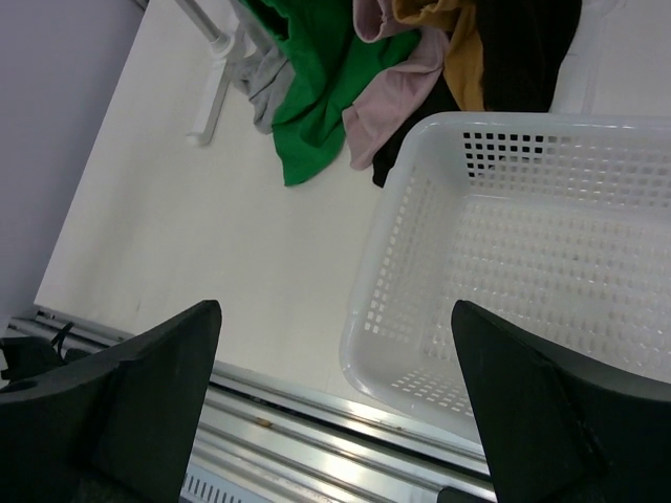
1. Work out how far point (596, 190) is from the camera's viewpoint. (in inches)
14.7 in
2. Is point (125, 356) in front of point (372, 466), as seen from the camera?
Yep
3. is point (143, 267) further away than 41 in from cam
Nope
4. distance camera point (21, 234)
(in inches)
30.3 in
